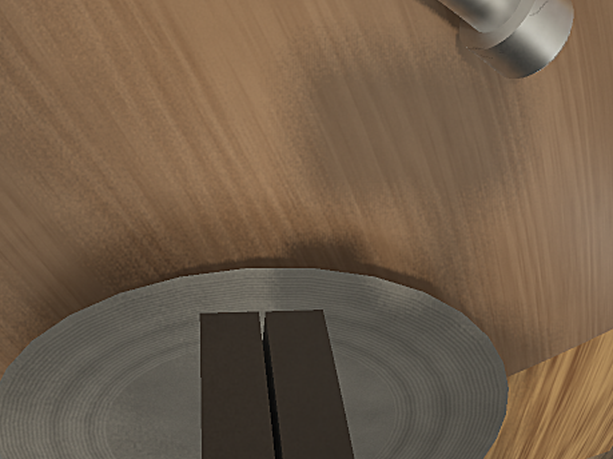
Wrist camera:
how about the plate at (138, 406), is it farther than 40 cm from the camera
No.
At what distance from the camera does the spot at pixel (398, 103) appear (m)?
0.173 m.
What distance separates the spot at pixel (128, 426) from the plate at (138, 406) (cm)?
1.7 cm.
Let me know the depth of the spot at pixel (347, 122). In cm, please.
17.4 cm.
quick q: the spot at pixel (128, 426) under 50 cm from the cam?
Yes.
